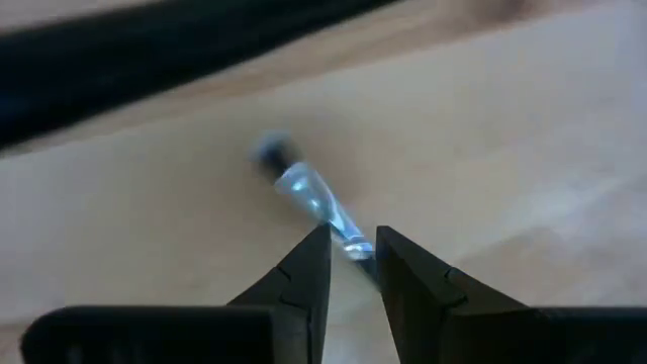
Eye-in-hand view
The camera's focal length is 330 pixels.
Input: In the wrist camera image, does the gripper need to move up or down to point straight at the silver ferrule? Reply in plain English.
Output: Up in the wrist-cam view.
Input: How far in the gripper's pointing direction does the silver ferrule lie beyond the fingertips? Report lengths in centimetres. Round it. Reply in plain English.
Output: I'd say 1 cm.
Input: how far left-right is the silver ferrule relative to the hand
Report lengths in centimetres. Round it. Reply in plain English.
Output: Roughly 2 cm left.
